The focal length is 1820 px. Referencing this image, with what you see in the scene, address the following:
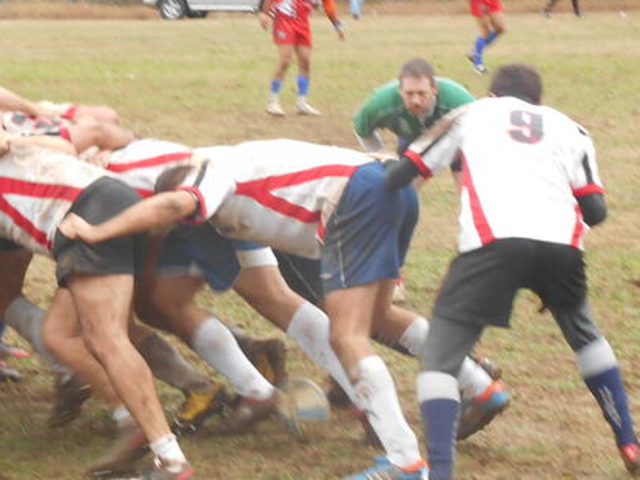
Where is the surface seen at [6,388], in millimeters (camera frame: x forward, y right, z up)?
(9201, -1589, -752)

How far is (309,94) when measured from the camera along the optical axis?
21340 mm

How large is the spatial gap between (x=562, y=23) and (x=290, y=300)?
92.0 ft

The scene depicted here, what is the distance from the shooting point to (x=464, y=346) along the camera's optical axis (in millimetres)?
7273

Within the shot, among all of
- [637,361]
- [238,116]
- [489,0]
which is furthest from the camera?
[489,0]

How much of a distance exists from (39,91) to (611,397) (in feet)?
49.7

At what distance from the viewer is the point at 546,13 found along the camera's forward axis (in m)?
39.1

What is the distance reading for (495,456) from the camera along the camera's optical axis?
7.93 m

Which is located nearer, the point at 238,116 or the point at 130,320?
the point at 130,320

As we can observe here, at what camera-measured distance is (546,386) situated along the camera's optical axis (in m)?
9.11

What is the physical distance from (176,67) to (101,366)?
55.9 feet

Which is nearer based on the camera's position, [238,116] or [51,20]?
[238,116]

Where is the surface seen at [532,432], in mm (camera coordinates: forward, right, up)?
(8307, 958, -869)

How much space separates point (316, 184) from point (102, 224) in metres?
0.95

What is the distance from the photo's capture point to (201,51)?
2743 cm

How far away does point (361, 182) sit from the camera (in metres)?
7.57

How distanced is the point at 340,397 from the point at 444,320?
4.94 ft

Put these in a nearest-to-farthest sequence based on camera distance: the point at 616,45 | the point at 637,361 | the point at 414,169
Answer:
the point at 414,169 < the point at 637,361 < the point at 616,45

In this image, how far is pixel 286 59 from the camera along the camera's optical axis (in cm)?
1934

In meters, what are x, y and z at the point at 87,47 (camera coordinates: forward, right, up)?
(28.96, -3.72, 3.08)

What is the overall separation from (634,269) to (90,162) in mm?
4927

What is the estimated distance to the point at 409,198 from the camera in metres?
7.67

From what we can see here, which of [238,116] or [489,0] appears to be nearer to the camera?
[238,116]
